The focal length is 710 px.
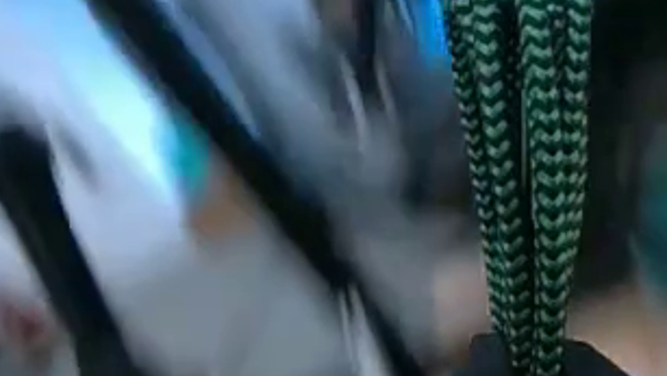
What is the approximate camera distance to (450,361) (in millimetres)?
616

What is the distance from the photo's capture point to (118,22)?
21.21 inches

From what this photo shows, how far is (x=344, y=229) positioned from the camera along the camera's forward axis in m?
0.592

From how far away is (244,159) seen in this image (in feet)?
1.856

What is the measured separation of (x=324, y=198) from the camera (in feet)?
1.890

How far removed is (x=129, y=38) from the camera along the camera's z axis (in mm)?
541

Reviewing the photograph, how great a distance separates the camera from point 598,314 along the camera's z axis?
0.549 m
